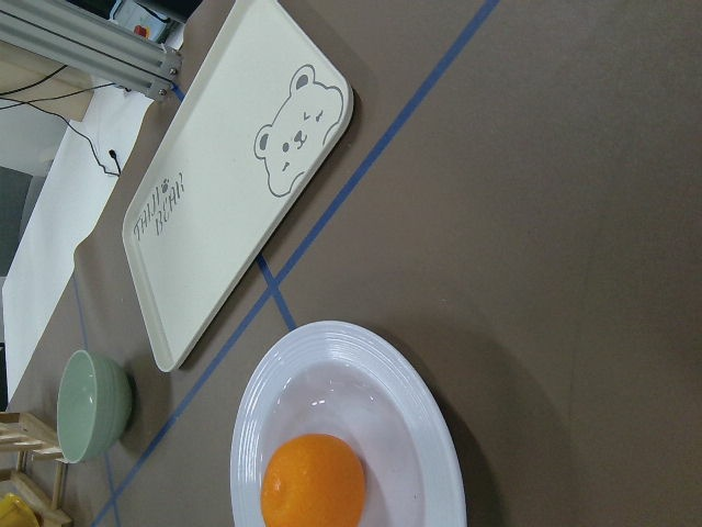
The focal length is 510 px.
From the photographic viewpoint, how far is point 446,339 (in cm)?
32.8

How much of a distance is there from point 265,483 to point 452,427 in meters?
0.129

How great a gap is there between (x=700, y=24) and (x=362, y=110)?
0.231m

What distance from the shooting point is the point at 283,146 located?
0.476 m

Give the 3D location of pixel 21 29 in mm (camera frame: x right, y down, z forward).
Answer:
(-358, -252, 545)

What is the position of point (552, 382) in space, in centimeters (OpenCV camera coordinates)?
(11.0, 6.6, 27.8)

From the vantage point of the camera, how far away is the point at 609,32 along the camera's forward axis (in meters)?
0.283

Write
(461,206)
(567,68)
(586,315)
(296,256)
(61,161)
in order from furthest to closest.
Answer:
(61,161), (296,256), (461,206), (567,68), (586,315)

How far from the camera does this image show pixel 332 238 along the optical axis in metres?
0.416

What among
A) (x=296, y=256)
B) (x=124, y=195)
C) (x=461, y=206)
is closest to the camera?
(x=461, y=206)

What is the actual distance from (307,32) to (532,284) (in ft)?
1.075

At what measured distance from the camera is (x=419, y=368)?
0.340 metres

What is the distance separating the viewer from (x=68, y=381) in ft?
2.142

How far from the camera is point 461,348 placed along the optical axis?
1.050ft

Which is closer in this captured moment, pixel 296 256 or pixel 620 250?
pixel 620 250

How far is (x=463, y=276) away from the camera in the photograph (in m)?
0.326

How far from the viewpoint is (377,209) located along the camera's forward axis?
15.18 inches

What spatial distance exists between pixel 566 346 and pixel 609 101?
0.448 ft

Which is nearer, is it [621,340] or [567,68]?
[621,340]

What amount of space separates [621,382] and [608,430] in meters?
0.026

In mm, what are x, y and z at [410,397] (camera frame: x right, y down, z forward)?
(36, 82, 304)

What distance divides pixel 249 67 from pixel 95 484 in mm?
568

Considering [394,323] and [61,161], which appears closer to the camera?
[394,323]
